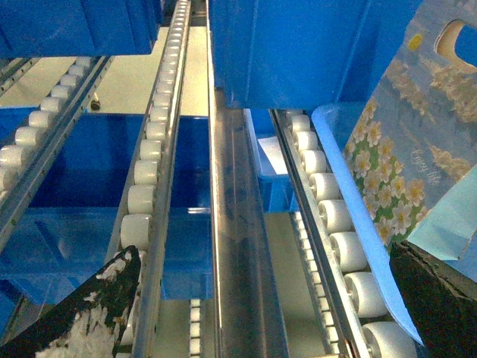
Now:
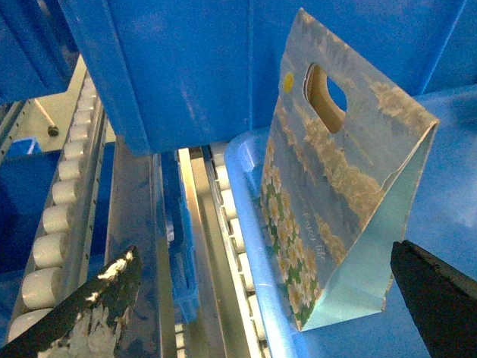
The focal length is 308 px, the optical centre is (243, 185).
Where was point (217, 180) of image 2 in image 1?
[296, 143]
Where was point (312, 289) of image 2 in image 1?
[414, 214]
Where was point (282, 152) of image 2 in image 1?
[389, 106]
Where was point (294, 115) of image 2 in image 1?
[417, 69]
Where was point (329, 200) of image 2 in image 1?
[454, 130]
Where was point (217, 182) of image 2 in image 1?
[295, 145]
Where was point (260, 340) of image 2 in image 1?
[341, 269]
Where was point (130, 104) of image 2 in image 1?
[246, 55]
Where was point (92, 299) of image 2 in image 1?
on the gripper
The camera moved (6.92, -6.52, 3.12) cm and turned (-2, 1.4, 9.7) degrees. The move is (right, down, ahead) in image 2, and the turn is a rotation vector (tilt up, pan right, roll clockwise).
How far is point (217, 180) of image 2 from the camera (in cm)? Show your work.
In image 1: (296, 143)
Lens distortion: small
With the camera's turn undone = (296, 143) rotated by (2, -1.4, -9.7) degrees = (280, 124)
Disparity in x = 280 - 217 = 63 px
Pixels from centre = 280 - 243 = 37 px
Depth = (focal length * move right - pixels from centre * move ahead) / disparity = (308 * 6.92 - 37 * 3.12) / 63 = (2131.36 - 115.44) / 63 = 2015.92 / 63 = 32.0 cm
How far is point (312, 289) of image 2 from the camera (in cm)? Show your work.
In image 1: (414, 214)
Lens distortion: small
With the camera's turn undone = (414, 214) rotated by (2, -1.4, -9.7) degrees = (406, 175)
Disparity in y = 175 - 289 = -114 px
Pixels from centre = 175 - 185 = -10 px
Depth = (focal length * move down - pixels from centre * move ahead) / disparity = (308 * (-6.52) - (-10) * 3.12) / (-114) = (-2008.16 - (-31.2)) / (-114) = -1976.96 / (-114) = 17.3 cm
